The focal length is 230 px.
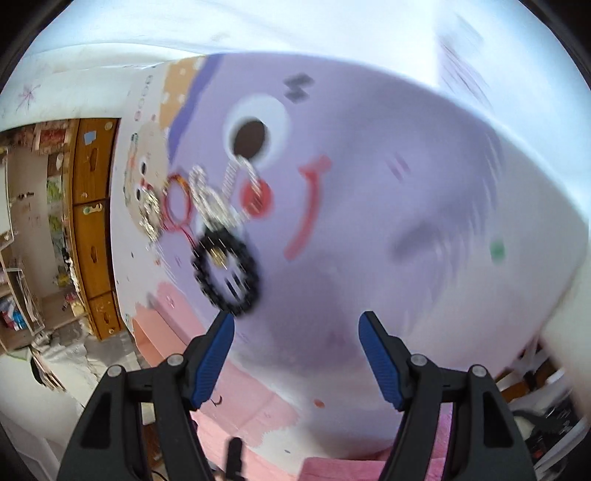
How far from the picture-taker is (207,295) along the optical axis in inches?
9.09

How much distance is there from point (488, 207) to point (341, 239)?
0.353ft

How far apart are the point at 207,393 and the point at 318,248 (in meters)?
0.124

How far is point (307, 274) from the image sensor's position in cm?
17.8

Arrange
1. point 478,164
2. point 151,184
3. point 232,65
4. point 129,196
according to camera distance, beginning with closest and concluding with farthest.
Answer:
point 478,164 < point 232,65 < point 151,184 < point 129,196

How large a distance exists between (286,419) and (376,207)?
0.967 ft

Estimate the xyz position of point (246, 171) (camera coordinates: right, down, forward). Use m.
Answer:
(-0.042, -0.070, 0.179)

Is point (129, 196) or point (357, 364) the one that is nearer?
point (357, 364)

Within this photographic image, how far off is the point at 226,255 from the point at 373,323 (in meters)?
0.160

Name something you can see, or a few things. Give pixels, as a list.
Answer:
- silver chain (212, 199)
- red cord bracelet (177, 207)
- black bead bracelet (225, 272)

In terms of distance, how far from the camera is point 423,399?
0.050m

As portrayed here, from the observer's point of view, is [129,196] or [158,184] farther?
[129,196]

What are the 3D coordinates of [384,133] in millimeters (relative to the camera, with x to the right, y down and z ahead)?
(57, -79, 123)

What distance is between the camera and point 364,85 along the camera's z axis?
4.64 inches

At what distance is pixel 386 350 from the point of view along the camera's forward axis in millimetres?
78

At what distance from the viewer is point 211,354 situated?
81 millimetres

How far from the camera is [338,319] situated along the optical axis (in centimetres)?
17.6

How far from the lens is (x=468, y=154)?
10.1 centimetres
